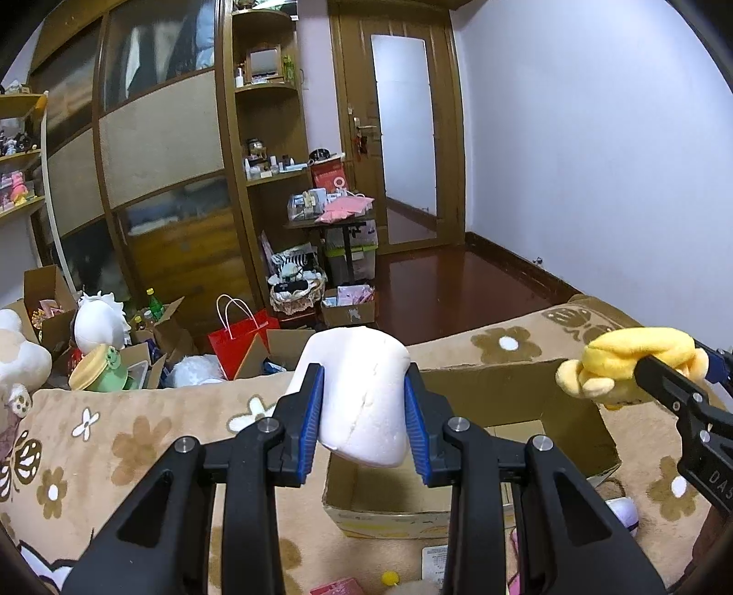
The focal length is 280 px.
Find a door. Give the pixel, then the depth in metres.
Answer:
[403, 151], 1.744 metres

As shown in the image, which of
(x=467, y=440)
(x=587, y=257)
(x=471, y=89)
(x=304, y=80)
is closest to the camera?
(x=467, y=440)

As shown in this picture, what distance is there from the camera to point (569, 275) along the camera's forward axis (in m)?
1.240

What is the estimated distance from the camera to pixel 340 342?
11.3cm

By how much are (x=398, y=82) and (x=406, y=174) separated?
26.95 inches

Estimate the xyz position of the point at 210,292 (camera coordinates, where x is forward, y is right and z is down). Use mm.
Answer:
(1270, -762, -34)

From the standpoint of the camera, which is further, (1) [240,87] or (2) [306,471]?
(1) [240,87]

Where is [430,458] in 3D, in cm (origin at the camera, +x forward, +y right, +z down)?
(6.7, 1.9, 4.4)

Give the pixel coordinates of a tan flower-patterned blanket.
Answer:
(115, 449)

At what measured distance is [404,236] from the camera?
80.50 inches

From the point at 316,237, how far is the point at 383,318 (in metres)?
0.564

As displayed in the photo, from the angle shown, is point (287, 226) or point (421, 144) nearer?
point (287, 226)

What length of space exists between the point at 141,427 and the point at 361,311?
100.2 cm

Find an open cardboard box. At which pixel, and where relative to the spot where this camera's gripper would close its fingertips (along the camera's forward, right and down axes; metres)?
(513, 380), offset (0.126, 0.157, 0.050)

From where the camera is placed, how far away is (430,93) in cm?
155.8

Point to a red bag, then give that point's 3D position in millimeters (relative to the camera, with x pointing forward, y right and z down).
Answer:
(238,334), at (834, -394, 112)

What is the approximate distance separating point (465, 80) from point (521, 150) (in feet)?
2.523

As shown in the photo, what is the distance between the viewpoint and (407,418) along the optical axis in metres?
0.097

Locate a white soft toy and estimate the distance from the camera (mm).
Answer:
(362, 398), 96 mm

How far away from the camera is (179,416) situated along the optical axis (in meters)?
0.348

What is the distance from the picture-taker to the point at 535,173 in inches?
50.65

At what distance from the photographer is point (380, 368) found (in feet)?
0.333

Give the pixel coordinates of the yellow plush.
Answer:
(628, 362)
